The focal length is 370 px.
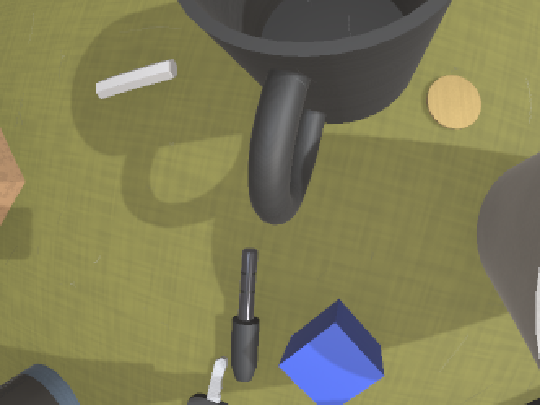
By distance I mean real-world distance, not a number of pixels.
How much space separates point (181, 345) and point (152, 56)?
13.4 cm

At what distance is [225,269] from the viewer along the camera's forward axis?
0.509 ft

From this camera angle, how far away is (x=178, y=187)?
0.16 m

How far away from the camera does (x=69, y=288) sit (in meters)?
0.18

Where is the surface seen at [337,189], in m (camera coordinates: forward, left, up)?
(0.143, -0.026, 0.005)

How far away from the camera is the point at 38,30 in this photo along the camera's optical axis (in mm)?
178

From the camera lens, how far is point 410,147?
0.14m

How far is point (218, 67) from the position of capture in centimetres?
15.2

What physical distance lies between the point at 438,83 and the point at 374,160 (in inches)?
1.59

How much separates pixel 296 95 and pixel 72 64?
0.15 m

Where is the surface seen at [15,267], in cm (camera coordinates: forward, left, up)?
(18.8, 15.7, -3.1)

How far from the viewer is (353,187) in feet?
0.46

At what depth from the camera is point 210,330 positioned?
159 mm

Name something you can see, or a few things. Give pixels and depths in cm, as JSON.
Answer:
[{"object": "plug", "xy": [246, 321], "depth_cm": 14.6}, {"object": "block", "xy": [332, 358], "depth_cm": 11.9}, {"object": "coin", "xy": [452, 101], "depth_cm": 12.9}, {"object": "key", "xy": [215, 402], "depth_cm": 15.7}]
